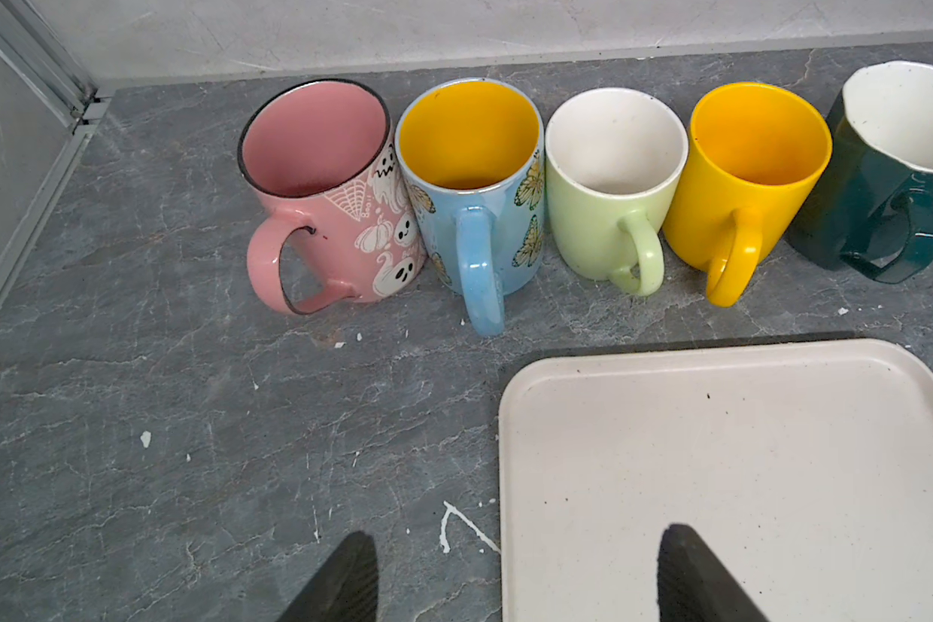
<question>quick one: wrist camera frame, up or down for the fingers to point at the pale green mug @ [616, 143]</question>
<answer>Up</answer>
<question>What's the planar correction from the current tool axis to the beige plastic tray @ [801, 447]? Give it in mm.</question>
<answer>Right by 172 millimetres and down by 134 millimetres</answer>
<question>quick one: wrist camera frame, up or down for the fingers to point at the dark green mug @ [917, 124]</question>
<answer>Up</answer>
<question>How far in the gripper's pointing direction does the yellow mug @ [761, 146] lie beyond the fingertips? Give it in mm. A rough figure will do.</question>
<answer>277 millimetres</answer>
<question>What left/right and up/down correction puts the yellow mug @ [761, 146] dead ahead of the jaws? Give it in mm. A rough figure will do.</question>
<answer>Right by 168 millimetres and up by 8 millimetres</answer>
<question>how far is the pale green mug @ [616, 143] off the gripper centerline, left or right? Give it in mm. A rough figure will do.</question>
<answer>Right by 69 millimetres</answer>
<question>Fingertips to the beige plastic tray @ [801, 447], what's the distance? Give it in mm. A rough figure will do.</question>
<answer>273 millimetres</answer>
